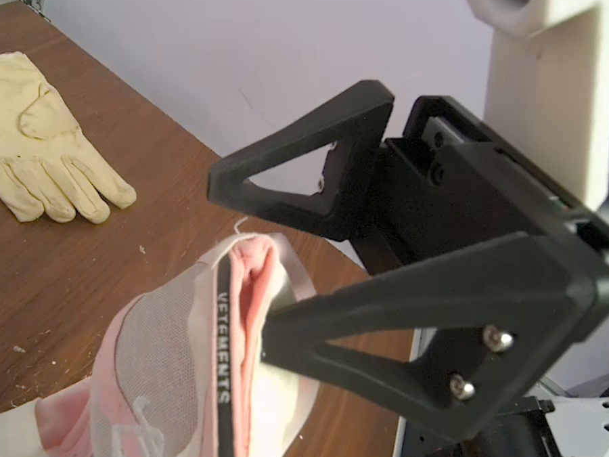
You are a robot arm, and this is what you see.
[INFO] the surface at x=229, y=369-to-surface at x=122, y=157 depth gap: 439 mm
[INFO] straight-line distance the surface at x=231, y=5 to the surface at x=365, y=212: 479 mm
[INFO] viewer distance to the surface at x=24, y=444: 161 mm
[INFO] deeper of the surface at x=365, y=212 and the surface at x=4, y=202: the surface at x=4, y=202
